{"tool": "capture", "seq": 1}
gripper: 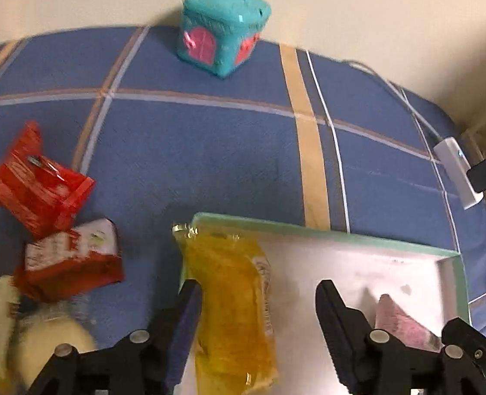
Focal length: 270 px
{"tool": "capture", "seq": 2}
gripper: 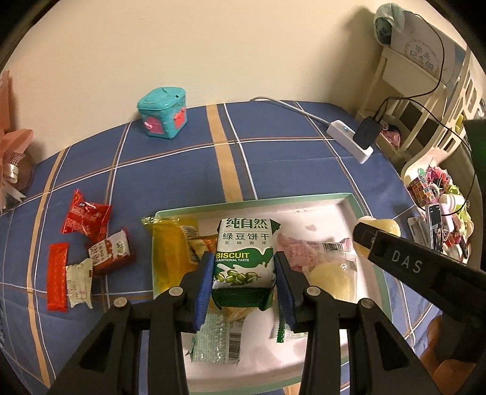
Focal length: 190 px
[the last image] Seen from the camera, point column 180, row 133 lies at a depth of 34.3 cm.
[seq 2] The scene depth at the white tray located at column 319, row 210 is 27.6 cm.
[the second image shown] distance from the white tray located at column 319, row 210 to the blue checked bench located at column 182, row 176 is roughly 22.4 cm
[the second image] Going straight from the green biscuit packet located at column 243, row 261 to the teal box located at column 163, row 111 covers 29.0 cm.
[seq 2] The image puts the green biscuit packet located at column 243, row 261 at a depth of 11.6 cm.
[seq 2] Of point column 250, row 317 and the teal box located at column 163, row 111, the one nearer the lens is point column 250, row 317.
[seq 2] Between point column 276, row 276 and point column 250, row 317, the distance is 12.2 cm.
